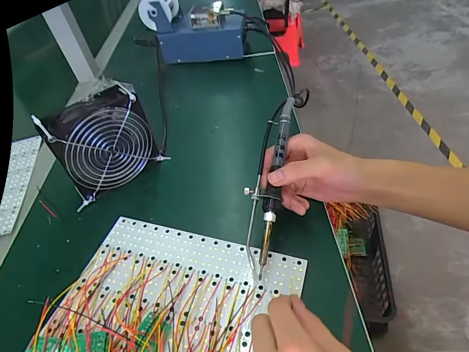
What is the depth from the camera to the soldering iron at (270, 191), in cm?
35.6
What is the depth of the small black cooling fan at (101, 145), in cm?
41.7
